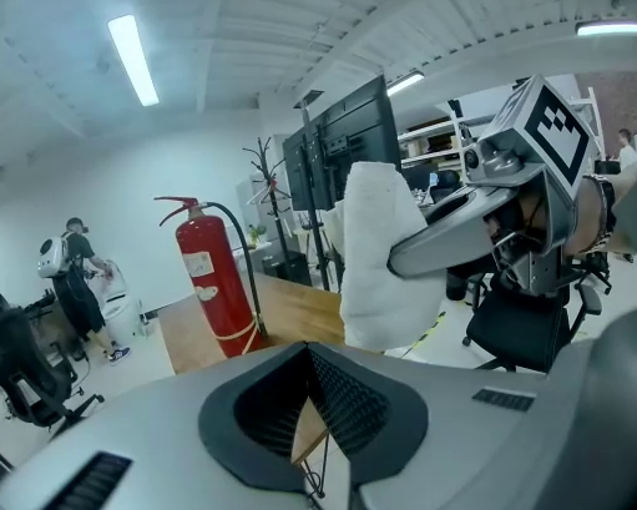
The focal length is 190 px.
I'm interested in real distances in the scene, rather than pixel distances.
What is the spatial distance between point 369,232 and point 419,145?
4013 mm

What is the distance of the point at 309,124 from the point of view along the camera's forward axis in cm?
109.7

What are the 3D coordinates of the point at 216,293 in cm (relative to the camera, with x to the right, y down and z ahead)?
(-25.1, 9.9, 42.5)

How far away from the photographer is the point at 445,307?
1523mm

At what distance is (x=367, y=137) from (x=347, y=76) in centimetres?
240.7

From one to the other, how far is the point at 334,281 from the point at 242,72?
299.0 centimetres

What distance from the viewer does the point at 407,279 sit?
0.140 meters

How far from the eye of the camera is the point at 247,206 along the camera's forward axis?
2.289m

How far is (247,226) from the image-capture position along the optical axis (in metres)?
2.576

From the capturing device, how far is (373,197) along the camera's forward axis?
12.4 centimetres

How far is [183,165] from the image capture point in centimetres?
204.5

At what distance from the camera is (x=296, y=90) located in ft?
7.776

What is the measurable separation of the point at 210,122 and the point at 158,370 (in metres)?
3.129

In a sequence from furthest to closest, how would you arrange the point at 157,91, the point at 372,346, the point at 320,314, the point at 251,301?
the point at 157,91 > the point at 251,301 > the point at 320,314 > the point at 372,346

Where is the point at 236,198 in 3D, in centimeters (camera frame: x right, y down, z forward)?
(-120.8, -82.3, 254.9)

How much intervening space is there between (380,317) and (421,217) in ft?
0.289

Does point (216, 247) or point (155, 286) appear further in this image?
point (155, 286)

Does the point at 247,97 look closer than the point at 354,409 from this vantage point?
No

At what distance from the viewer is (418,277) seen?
0.139 metres

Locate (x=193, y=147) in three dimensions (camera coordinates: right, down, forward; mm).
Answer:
(-1720, -1481, 2064)

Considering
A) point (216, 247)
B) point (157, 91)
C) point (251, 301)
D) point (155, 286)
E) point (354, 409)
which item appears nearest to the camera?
point (354, 409)

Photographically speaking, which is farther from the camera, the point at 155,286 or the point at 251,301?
the point at 155,286

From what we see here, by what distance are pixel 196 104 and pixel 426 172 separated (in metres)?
3.403
